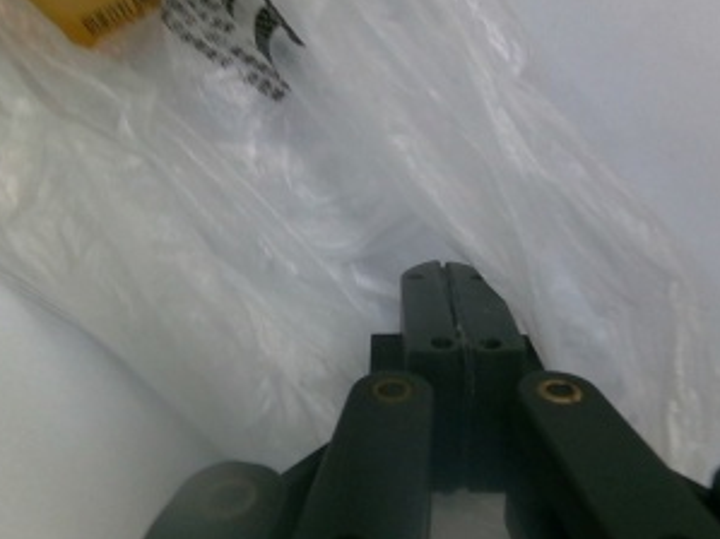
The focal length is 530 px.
<question>Guess how far pixel (480, 393) is from the lens. [cm]</question>
<answer>7.7</answer>
<question>Guess how far pixel (46, 73) is from the lens. [cm]</question>
<answer>12.8</answer>
<question>Guess how far pixel (644, 484) is from the lens. [cm]</question>
<answer>5.1</answer>
<question>Guess how far pixel (126, 63) is from the lens. [cm]</question>
<answer>13.1</answer>
<question>Guess how far pixel (44, 90) is from the lens. [cm]</question>
<answer>12.6</answer>
